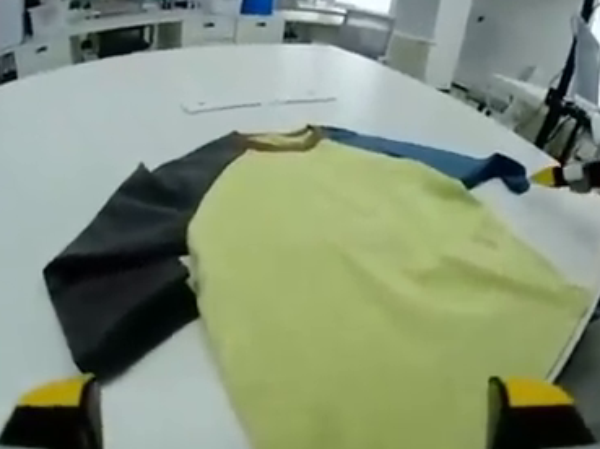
**At what distance from the camera does the spot at (148, 202) appear? Round it. Tell me briefly.**
0.32 m from the camera.

**At what distance from the camera does the spot at (568, 100) appear? Round it. Tell me briefly.**
0.65 m from the camera.

**At what distance from the camera does the spot at (464, 26) appear? Round it. Tell me briefly.**
3.81 m from the camera.

**At what distance from the camera does the spot at (178, 142) appear? Round it. Tell me briefly.**
0.44 m from the camera.

**At what distance from the camera does the spot at (106, 28) appear? Round it. Tell me briefly.**
1.78 m from the camera.

